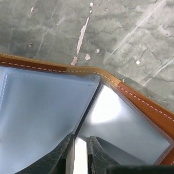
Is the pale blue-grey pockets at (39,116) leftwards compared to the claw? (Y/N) Y.
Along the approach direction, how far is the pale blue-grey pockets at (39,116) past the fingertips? 0.9 centimetres.
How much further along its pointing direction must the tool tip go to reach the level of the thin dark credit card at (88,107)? 1.5 centimetres.
